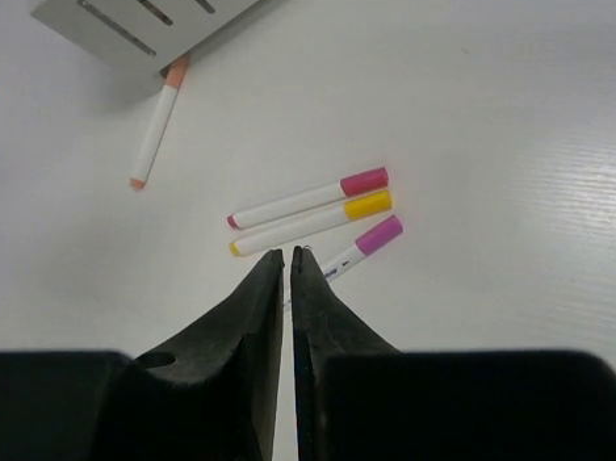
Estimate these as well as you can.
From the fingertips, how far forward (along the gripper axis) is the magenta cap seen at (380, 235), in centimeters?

Approx. 10.8 cm.

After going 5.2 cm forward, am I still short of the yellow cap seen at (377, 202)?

yes

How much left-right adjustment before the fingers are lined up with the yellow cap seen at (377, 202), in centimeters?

Best guess: 5.1 cm to the right.

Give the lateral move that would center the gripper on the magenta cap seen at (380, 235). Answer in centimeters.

Something like 5.2 cm to the right.

